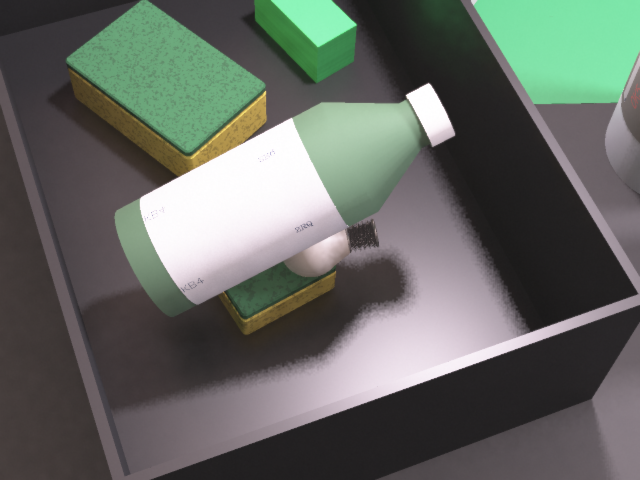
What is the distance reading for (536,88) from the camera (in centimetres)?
72.3

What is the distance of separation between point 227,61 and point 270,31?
6.9 cm

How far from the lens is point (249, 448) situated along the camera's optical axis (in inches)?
18.46

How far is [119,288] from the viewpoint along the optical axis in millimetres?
634

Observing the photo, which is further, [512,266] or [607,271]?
[512,266]

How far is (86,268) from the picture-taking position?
2.100ft

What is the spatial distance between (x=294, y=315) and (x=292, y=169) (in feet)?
0.41

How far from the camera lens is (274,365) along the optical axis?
611 millimetres

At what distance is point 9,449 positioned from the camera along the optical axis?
23.03 inches

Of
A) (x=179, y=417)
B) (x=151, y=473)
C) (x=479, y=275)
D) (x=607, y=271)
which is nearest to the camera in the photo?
(x=151, y=473)

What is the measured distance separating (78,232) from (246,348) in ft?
0.42

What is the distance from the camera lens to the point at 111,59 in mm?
674

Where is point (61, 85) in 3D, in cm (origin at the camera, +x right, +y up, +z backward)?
(-17.0, 10.2, -71.1)

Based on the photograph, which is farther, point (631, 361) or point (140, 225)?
point (631, 361)

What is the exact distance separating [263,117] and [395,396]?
26.4 centimetres

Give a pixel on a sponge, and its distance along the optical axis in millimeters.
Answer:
[167,89], 663 millimeters

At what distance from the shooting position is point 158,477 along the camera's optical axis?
17.98 inches

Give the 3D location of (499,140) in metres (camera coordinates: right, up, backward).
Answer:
(0.101, 0.056, -0.609)
